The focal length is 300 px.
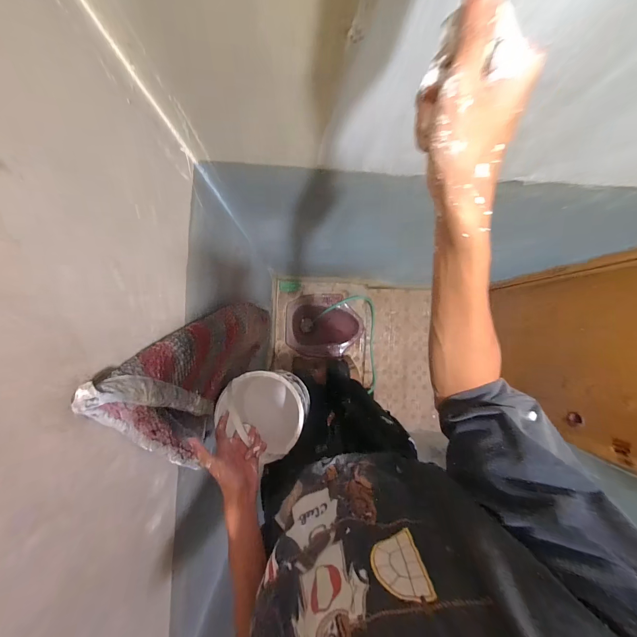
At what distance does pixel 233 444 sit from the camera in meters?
0.477

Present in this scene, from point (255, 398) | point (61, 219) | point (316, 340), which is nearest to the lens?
point (61, 219)

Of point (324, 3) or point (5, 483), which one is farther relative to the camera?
point (324, 3)

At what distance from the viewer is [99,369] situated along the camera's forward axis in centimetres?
32.6

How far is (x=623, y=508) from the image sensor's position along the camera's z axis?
3.000 feet

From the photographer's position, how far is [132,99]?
14.37 inches

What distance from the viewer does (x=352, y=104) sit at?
1.334 feet

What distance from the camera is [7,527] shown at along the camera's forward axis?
0.745ft

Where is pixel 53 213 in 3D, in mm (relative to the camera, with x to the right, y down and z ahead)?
(-233, -92, 261)

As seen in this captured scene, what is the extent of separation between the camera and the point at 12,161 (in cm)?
22.5

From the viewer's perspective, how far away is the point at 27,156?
237 mm

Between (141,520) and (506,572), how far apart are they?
0.448 metres

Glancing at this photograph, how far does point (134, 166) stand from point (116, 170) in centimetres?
3.8

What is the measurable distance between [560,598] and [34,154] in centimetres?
50.1

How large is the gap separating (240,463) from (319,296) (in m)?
1.451

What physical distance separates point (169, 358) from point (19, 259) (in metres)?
0.184

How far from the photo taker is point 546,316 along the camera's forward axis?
1151 mm

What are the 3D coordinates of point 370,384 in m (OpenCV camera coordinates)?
(0.353, 0.451, 2.007)

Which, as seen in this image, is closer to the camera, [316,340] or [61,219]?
[61,219]

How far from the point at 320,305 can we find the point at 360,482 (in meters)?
1.494

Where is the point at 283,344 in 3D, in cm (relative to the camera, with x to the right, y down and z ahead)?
(-21.6, 16.2, 183.8)

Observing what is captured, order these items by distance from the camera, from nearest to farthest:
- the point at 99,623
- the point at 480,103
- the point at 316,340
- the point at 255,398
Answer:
1. the point at 480,103
2. the point at 99,623
3. the point at 255,398
4. the point at 316,340

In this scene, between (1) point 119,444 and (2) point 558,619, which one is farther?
(1) point 119,444
